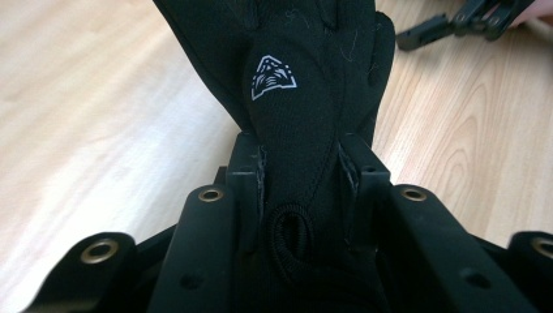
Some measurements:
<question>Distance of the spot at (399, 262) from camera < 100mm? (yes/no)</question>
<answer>yes</answer>
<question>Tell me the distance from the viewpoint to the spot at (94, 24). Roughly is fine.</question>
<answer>Close to 227mm.</answer>
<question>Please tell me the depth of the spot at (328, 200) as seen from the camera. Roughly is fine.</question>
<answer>Estimated at 92mm.</answer>
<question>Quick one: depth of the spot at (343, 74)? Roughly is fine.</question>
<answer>I'd say 115mm.</answer>
